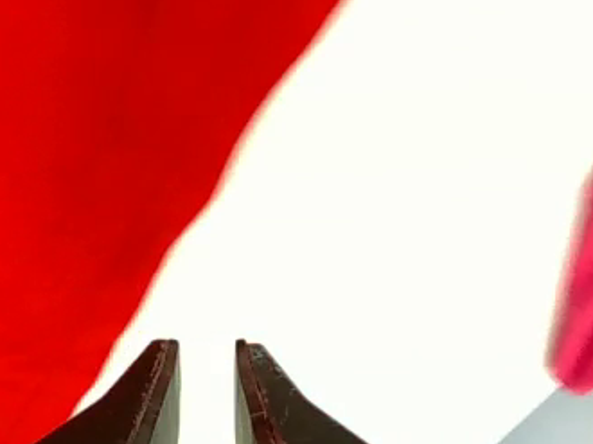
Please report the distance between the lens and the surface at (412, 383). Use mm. 356 mm
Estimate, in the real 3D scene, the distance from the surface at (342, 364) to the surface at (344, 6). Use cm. 16.5 cm
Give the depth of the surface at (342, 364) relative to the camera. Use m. 0.322 m
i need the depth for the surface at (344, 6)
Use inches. 8.7 in
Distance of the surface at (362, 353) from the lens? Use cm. 32.4 cm
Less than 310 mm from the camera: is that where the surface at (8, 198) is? yes
